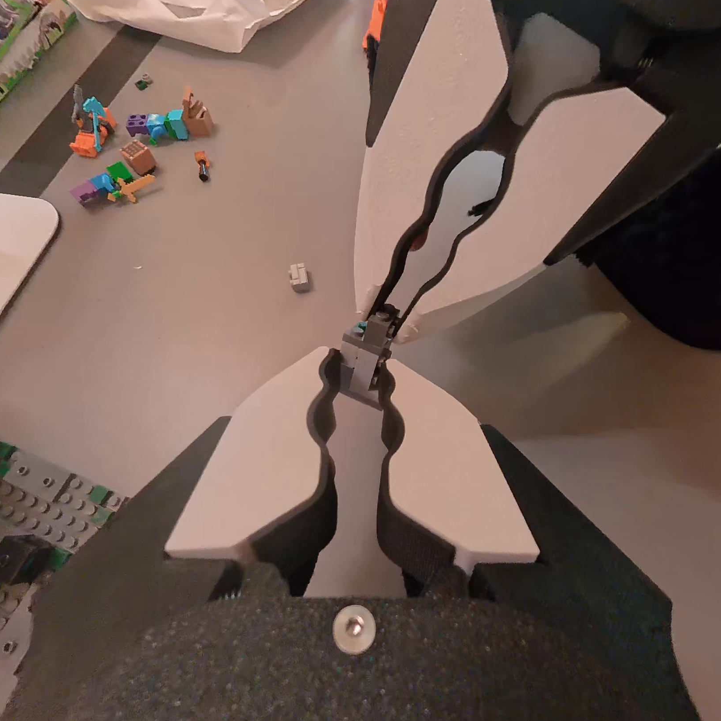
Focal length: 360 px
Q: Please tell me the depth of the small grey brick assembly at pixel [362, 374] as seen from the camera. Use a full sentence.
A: Relative to the camera, the small grey brick assembly at pixel [362, 374] sits at a depth of 14.0 centimeters.
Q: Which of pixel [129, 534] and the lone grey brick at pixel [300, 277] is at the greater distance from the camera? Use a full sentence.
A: Seen from the camera, of pixel [129, 534] and the lone grey brick at pixel [300, 277] the further one is the lone grey brick at pixel [300, 277].
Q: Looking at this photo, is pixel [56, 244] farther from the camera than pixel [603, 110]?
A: Yes.
